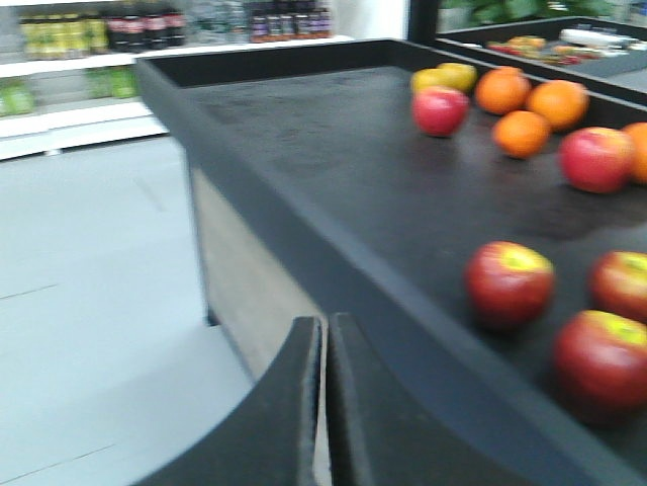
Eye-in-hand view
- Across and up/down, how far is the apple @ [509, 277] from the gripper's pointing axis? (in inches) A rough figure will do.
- 7 in to the right, 5 in down.
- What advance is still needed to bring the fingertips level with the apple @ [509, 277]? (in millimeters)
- 302 mm.
